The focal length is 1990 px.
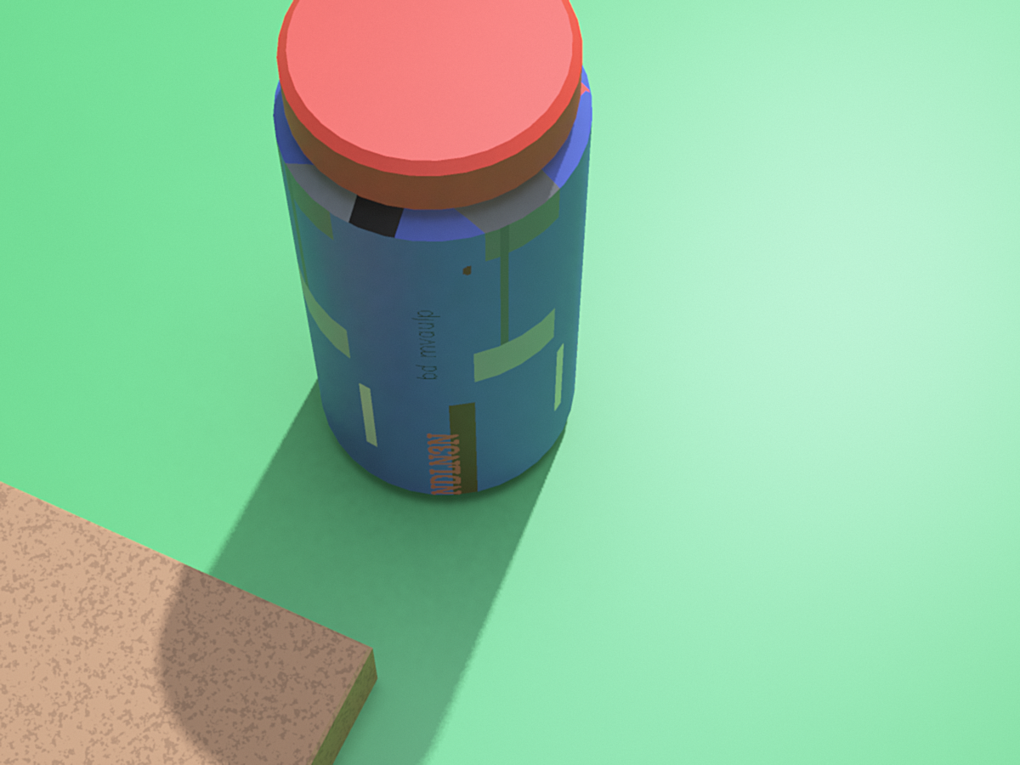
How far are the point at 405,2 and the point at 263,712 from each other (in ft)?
0.515

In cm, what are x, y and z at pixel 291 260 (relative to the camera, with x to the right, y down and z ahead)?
(-5.6, -3.1, 50.9)

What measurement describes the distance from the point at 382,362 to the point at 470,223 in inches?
2.23

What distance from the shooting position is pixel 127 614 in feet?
1.445

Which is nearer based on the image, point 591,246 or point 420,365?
point 420,365

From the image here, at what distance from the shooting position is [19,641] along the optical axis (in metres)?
0.438

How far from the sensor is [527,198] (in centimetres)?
37.5

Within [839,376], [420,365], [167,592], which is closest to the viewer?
[420,365]

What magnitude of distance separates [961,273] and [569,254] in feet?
0.472

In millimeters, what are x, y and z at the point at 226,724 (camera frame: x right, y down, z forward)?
(-61, 74, 429)

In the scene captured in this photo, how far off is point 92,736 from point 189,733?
21mm

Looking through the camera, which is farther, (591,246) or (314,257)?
(591,246)

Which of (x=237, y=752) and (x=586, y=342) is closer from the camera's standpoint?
(x=237, y=752)

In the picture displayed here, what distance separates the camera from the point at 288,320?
0.501 m

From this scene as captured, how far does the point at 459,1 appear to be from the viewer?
14.76 inches

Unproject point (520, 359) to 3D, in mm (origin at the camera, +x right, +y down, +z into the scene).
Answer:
(2, -5, 424)

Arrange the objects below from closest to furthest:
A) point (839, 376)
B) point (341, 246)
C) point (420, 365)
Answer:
point (341, 246), point (420, 365), point (839, 376)

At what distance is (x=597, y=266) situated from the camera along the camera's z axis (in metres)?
0.509

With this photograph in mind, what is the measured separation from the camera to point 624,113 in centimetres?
53.2

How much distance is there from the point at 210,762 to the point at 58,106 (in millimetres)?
197

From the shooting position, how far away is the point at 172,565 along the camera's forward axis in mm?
446

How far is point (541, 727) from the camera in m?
0.450

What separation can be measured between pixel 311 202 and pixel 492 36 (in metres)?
0.047
